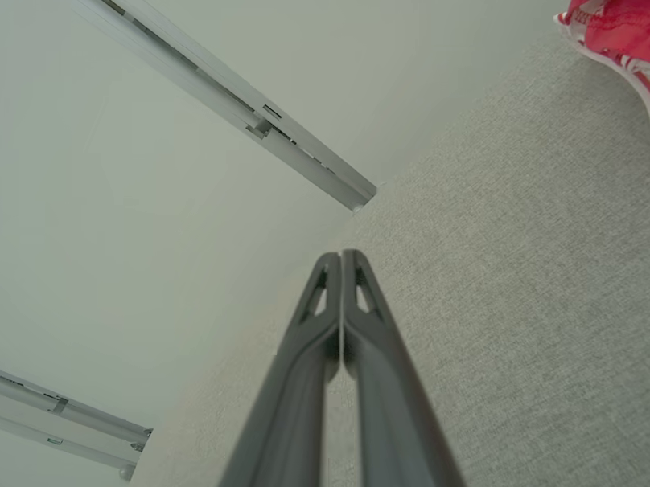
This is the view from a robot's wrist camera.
Tell me which of the spot at <399, 199> and the spot at <557, 374> sits nearer to the lens.
Answer: spot at <557, 374>
Measure how much further back the spot at <220, 259> is relative to the spot at <372, 224>. [inches] No need to be exact. Just the number.
Answer: 19
Estimate depth: the spot at <92, 147>. [inches] No need to be exact. Just the number.
Answer: 29
Assess if the spot at <259, 137> is at a larger distance from the camera than the spot at <563, 332>.
Answer: yes
What's the spatial distance between the spot at <399, 199> and the spot at <259, 137>? [inches] No need to be exact. Just the number.
Answer: 16
